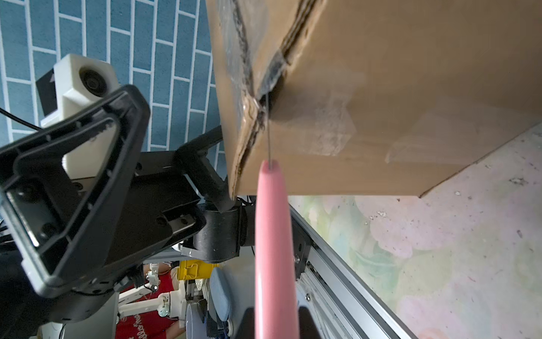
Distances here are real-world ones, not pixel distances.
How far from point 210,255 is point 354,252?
183mm

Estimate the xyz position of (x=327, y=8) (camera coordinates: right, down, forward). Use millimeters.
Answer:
(14, -38, 65)

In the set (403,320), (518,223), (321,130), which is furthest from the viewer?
(403,320)

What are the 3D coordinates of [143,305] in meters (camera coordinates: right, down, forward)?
(-0.582, 0.584, 1.151)

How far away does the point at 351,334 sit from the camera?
276mm

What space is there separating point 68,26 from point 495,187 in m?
0.678

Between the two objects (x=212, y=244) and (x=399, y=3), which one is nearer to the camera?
(x=399, y=3)

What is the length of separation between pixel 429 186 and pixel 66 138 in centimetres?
22.9

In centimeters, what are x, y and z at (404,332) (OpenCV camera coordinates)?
(11.9, 13.6, 22.2)

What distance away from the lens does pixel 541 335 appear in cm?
14.4

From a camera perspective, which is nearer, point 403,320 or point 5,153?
point 5,153

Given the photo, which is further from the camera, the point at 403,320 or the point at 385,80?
the point at 403,320

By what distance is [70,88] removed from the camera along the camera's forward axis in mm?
152

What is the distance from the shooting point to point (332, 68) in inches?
3.21

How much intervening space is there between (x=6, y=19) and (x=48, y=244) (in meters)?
0.592

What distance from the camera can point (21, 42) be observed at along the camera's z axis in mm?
474

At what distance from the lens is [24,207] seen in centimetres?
9.8

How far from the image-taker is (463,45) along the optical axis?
0.083m

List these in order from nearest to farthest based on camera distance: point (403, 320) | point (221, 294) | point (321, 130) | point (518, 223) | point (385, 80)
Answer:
point (385, 80) < point (321, 130) < point (518, 223) < point (403, 320) < point (221, 294)

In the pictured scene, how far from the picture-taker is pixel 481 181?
0.177 m

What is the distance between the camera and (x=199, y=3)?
56.4cm

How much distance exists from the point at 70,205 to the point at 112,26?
1.801 ft

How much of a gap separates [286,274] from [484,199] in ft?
0.580
